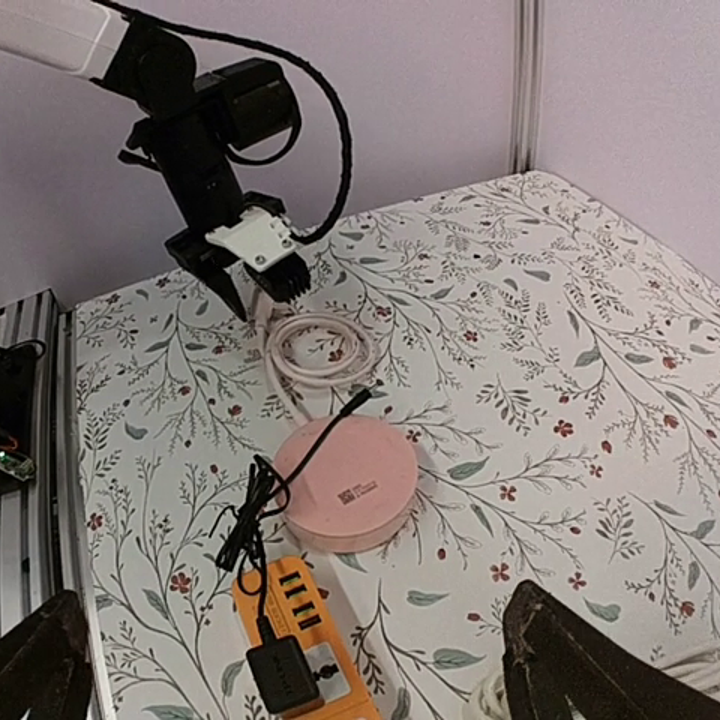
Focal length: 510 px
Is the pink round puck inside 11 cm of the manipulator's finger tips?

no

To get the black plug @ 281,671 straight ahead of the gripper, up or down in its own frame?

down

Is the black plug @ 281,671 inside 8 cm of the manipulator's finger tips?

no

